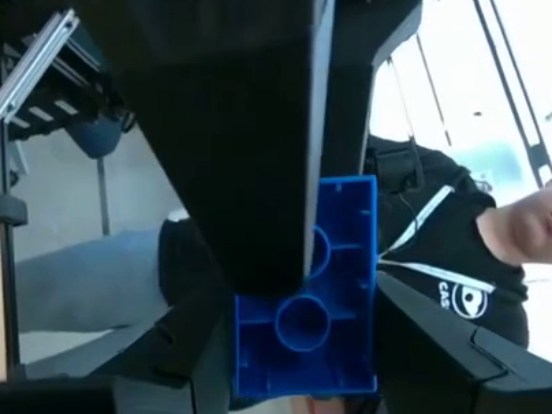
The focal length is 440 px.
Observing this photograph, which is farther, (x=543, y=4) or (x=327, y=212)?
(x=543, y=4)

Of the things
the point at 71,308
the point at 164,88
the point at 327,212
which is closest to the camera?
the point at 164,88

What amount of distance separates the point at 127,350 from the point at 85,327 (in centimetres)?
98.3

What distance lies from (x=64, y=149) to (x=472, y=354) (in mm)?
2300

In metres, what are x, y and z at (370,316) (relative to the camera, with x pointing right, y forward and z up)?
(0.020, 0.094, -0.023)

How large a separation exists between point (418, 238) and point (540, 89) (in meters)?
2.32

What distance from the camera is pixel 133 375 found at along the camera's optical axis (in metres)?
0.06

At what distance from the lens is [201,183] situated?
0.06 m

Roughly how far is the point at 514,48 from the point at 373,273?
315.7 cm

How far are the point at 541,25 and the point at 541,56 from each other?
0.18 metres

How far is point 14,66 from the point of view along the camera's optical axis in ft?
1.72

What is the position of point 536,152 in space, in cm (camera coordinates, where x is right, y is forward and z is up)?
(150.2, 260.2, 31.6)

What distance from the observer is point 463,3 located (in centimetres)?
291.7

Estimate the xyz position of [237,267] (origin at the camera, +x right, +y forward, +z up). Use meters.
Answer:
(-0.006, 0.073, -0.010)

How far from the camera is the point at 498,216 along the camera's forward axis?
0.85 metres

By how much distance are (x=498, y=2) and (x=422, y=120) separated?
2.756 feet

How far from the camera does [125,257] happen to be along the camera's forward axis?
0.91 meters

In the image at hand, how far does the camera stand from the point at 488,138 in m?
2.76

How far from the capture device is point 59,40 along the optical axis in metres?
0.51

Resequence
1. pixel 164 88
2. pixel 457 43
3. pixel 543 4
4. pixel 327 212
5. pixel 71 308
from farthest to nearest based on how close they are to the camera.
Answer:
pixel 457 43 > pixel 543 4 > pixel 71 308 > pixel 327 212 > pixel 164 88

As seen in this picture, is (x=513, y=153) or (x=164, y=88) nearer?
(x=164, y=88)

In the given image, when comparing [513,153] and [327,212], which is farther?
[513,153]

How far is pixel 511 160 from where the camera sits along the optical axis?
2.68 m
